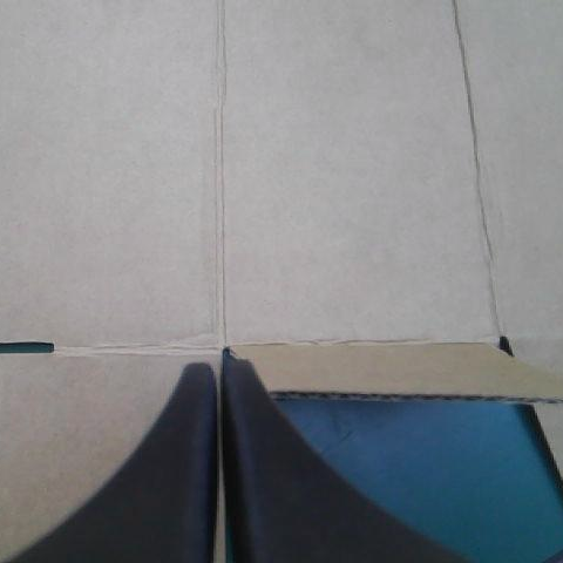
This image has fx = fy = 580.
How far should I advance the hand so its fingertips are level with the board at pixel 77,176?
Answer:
About 13.7 cm
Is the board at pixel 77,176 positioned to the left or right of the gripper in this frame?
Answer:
Left
